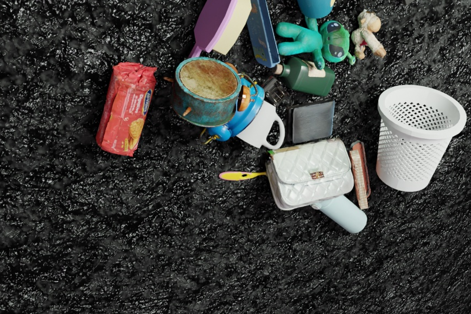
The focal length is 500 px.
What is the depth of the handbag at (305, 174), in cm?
112.7
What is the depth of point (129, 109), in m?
0.853
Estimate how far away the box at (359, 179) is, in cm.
125.1
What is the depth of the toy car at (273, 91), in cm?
102.9
